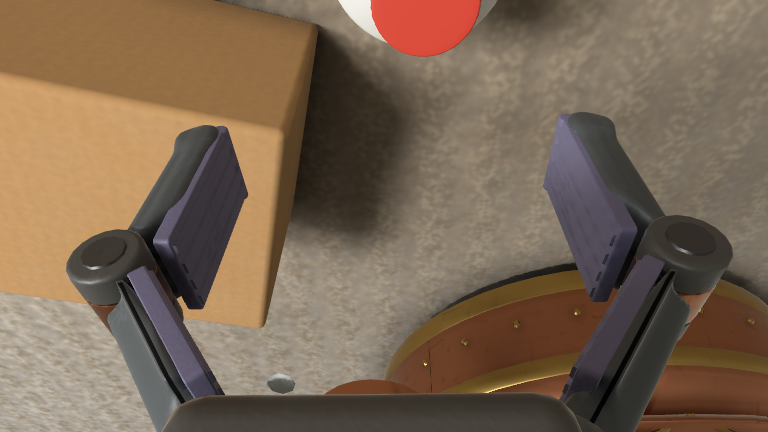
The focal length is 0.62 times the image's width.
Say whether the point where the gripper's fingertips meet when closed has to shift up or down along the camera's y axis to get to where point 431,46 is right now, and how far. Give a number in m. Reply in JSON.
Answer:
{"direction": "up", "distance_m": 0.060}

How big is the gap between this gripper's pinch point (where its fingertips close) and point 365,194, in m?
0.38

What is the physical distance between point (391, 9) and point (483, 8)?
3.01 inches

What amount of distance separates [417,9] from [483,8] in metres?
0.07

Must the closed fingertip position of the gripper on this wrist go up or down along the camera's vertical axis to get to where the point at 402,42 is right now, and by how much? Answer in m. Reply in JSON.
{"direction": "up", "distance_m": 0.061}

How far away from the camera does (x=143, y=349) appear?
3.43 inches

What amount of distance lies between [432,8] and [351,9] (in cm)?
7.3

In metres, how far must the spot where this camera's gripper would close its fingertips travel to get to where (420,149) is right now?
0.34

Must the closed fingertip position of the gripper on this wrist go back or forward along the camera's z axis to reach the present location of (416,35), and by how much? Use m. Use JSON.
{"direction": "forward", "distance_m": 0.075}

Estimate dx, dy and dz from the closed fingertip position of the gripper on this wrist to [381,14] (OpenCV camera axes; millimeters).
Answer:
(-3, -70, 69)

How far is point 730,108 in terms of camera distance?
0.43 m

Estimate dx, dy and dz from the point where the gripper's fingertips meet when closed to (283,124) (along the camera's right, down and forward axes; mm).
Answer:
(-60, -37, 142)

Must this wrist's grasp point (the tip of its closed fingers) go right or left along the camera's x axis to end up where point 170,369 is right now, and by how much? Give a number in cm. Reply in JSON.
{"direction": "left", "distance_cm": 3.7}

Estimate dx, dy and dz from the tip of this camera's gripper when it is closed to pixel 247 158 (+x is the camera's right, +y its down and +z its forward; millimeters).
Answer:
(-81, -18, 146)

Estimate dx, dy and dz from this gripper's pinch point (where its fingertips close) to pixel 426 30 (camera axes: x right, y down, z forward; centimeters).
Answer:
(1.6, -6.5, 7.3)

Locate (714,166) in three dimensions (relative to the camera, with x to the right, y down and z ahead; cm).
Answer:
(32.5, -4.9, 47.8)

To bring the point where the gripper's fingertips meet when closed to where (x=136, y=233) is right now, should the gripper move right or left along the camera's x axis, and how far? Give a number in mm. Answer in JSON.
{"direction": "left", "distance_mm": 54}

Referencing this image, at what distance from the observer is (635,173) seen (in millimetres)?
109

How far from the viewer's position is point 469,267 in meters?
0.59

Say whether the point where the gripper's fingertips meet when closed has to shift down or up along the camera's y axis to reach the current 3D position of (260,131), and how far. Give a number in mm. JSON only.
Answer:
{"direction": "up", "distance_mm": 32}
